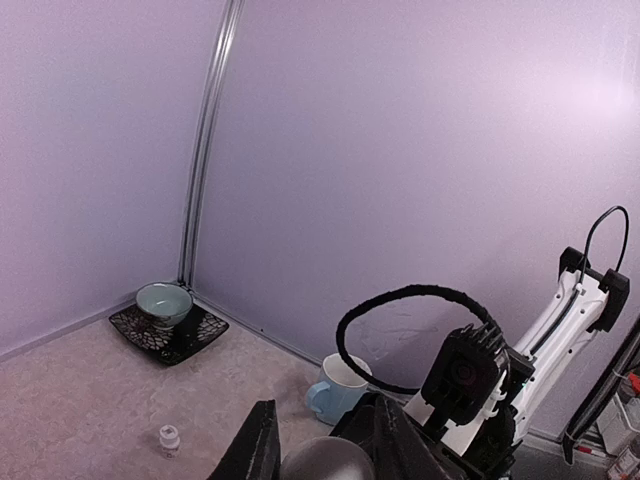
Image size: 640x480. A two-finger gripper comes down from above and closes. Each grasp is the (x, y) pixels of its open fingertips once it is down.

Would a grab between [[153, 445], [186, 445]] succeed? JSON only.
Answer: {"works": true}

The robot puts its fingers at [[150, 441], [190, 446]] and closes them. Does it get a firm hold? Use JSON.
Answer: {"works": true}

